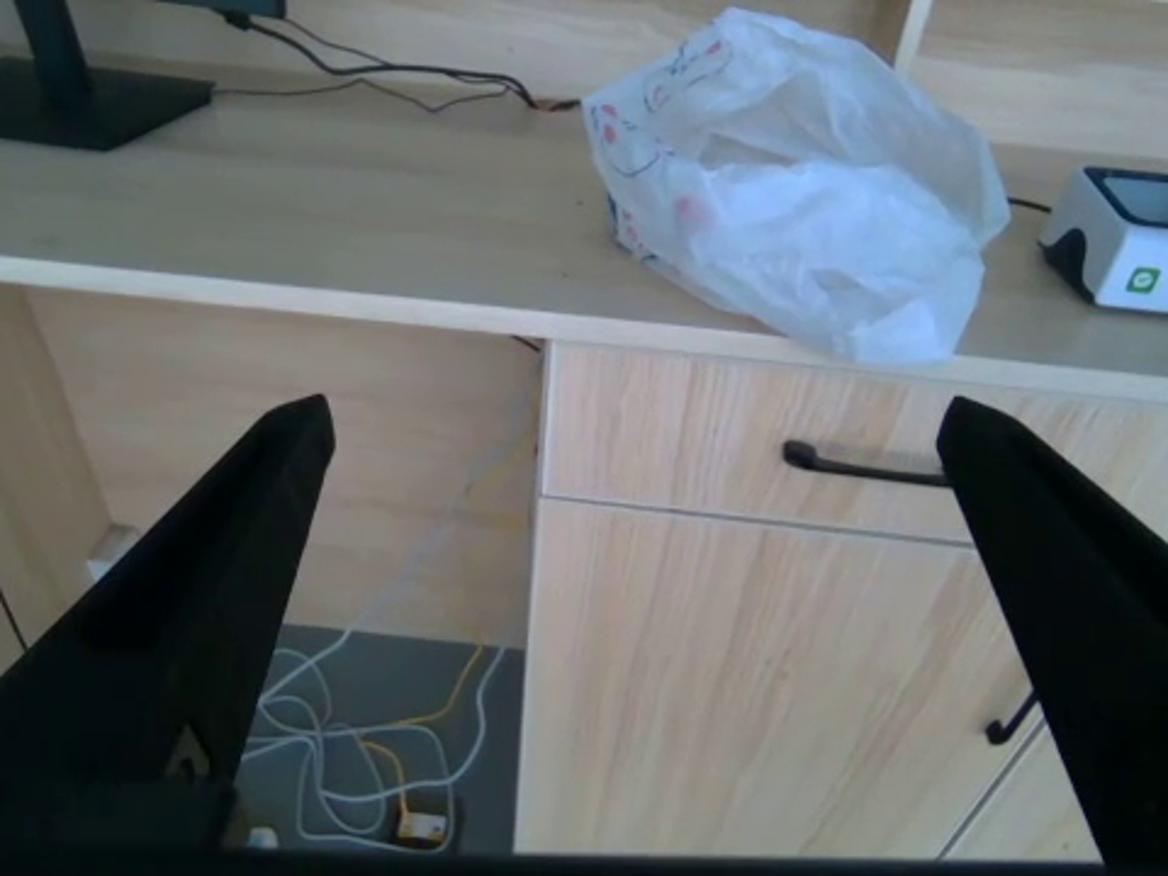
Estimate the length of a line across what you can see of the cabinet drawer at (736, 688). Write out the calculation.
Physical span: about 41.4 cm
Edges: (526, 674), (1016, 707)
Span in the image = sqrt((1016 - 526)^2 + (707 - 674)^2) = 491 px
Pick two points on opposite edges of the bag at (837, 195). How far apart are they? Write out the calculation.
Physical span: about 25.7 cm
Edges: (593, 93), (979, 255)
Span in the image = sqrt((979 - 593)^2 + (255 - 93)^2) = 419 px
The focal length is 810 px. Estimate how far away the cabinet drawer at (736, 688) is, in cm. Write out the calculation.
Depth = focal length * physical span / span in the image = 810 * 41.4 / 491 = 68.3 cm
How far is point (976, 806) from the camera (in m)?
0.77
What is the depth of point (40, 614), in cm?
113.8
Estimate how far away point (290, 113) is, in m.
0.75
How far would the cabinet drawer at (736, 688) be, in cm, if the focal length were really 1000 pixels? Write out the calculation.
Depth = focal length * physical span / span in the image = 1000 * 41.4 / 491 = 84.3 cm
